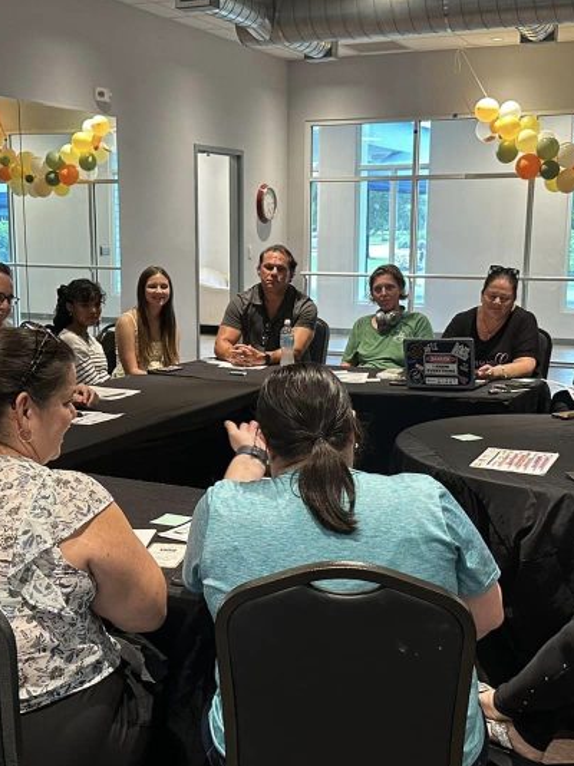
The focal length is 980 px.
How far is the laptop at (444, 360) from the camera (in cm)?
477.3
